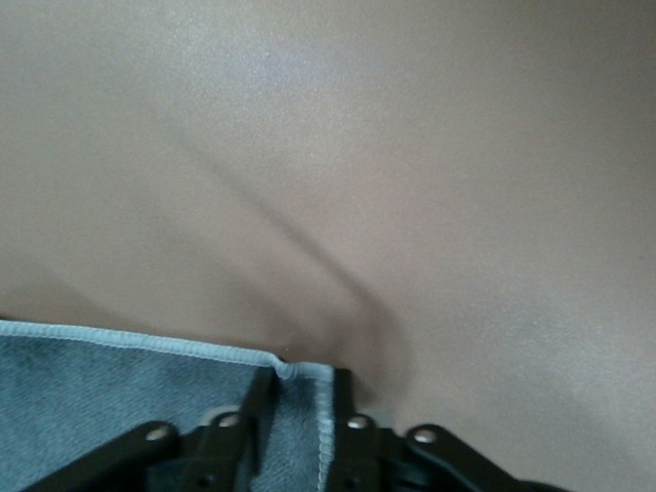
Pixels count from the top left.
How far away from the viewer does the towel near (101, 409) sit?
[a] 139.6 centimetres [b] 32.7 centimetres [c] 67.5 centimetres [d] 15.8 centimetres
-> [d] 15.8 centimetres
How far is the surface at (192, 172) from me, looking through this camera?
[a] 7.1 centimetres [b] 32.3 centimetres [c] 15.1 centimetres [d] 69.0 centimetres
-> [c] 15.1 centimetres
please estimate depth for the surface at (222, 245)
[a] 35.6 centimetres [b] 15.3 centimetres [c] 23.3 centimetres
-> [b] 15.3 centimetres
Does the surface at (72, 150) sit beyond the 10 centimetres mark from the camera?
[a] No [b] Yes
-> [b] Yes
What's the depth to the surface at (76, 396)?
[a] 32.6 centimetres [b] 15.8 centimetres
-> [b] 15.8 centimetres
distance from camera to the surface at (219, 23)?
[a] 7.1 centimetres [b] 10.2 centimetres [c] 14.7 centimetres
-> [c] 14.7 centimetres
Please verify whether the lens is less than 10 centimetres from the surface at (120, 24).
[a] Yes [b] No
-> [b] No
